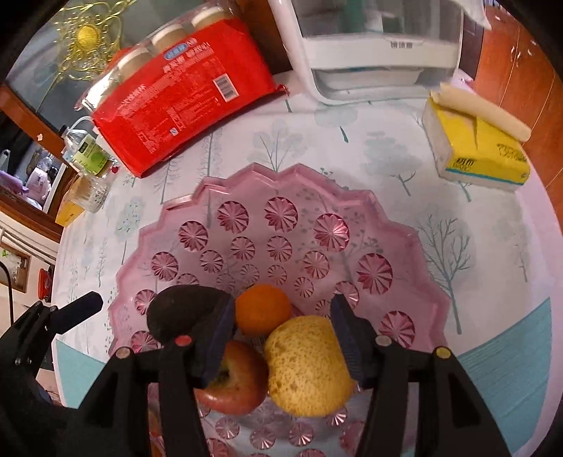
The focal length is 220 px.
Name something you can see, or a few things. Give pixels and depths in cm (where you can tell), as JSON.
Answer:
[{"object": "white appliance", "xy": [370, 46]}, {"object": "yellow pear", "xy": [308, 366], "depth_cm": 10.0}, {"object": "dark avocado", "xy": [179, 311], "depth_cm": 14.1}, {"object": "yellow tissue pack", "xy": [475, 148]}, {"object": "pink faceted fruit bowl", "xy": [405, 225]}, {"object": "red apple", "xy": [235, 382], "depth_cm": 11.6}]

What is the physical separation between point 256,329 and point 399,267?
10.8 cm

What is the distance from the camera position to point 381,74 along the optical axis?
8.49 inches

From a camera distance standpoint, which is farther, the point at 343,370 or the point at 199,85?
the point at 199,85

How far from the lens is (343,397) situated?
0.097m

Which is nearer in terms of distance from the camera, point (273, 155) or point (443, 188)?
point (443, 188)

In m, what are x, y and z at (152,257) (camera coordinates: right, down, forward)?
(-0.125, 0.026, 0.181)

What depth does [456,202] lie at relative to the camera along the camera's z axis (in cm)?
17.4

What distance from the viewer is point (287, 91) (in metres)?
0.314

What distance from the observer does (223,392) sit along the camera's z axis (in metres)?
0.112

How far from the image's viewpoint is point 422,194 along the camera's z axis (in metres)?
0.189

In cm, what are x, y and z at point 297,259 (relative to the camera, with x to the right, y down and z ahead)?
(1.4, 2.6, 17.8)

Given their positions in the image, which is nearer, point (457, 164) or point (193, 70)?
point (457, 164)

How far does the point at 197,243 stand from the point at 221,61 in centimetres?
26.1

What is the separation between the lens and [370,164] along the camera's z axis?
219mm

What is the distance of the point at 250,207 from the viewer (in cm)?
18.0

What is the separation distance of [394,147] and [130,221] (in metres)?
0.401

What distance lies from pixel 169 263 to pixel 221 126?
244 mm
